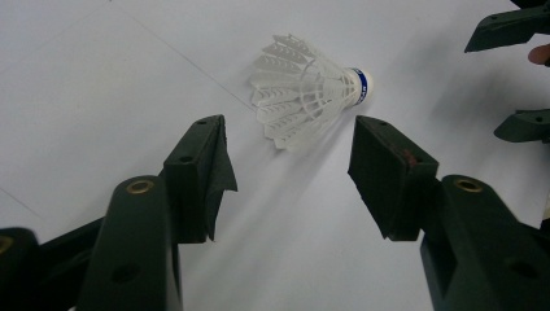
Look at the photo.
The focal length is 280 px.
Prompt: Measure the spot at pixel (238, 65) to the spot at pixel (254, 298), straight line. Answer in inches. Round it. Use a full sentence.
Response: The direct distance between the spot at pixel (238, 65) and the spot at pixel (254, 298) works out to 6 in.

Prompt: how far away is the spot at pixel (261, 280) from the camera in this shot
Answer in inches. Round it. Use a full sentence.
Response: The camera depth at the spot at pixel (261, 280) is 6 in.

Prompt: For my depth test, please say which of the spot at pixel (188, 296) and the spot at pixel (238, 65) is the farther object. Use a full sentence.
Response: As for the spot at pixel (188, 296) and the spot at pixel (238, 65), the farther away is the spot at pixel (238, 65).

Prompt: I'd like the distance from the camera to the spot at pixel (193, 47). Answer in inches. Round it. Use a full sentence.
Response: The distance from the camera to the spot at pixel (193, 47) comes out to 7 in.

